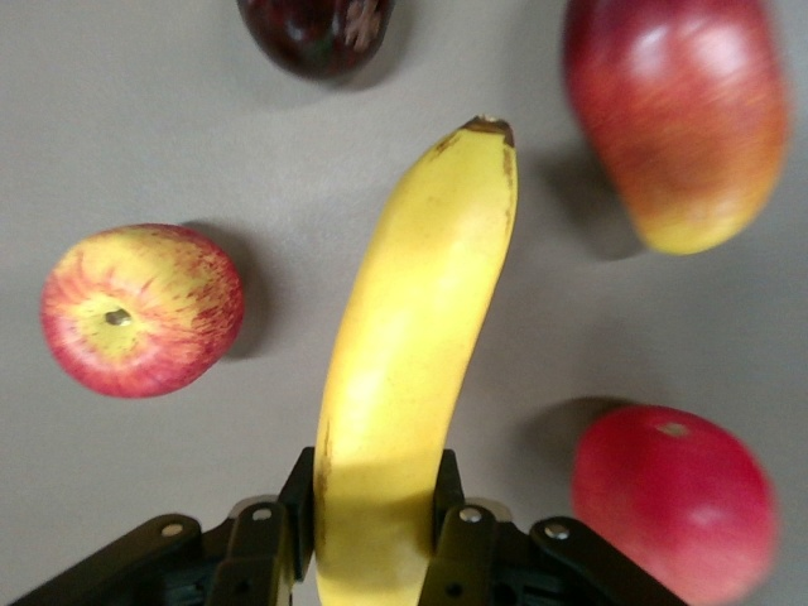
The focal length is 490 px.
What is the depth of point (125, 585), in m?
0.092
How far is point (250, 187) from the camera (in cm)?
23.4
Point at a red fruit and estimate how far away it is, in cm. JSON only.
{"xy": [665, 485], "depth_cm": 18.2}
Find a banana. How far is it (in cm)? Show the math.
Pixel: (427, 277)
Edge pixels: (334, 343), (463, 375)
Size in pixels = sqrt((463 - 334)^2 + (375 - 343)^2) = 133 px
Actual size: about 3.6 cm
Depth = focal length * actual size / size in pixels = 490 * 3.6 / 133 = 13.3 cm
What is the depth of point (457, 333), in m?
0.126
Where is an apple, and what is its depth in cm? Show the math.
Pixel: (142, 306)
Edge pixels: (142, 225), (142, 397)
Size in pixels = 397 - 225 = 172 px
Actual size: about 6.9 cm
Depth = focal length * actual size / size in pixels = 490 * 6.9 / 172 = 19.7 cm
